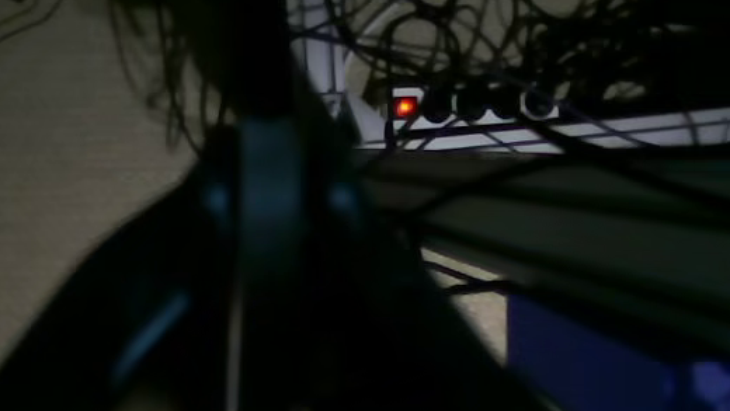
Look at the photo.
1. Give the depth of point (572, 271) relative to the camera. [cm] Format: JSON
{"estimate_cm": 32.6}
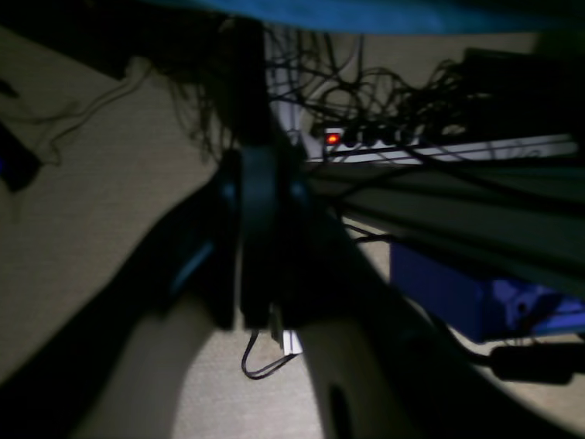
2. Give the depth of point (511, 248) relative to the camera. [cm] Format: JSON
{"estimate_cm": 24.6}
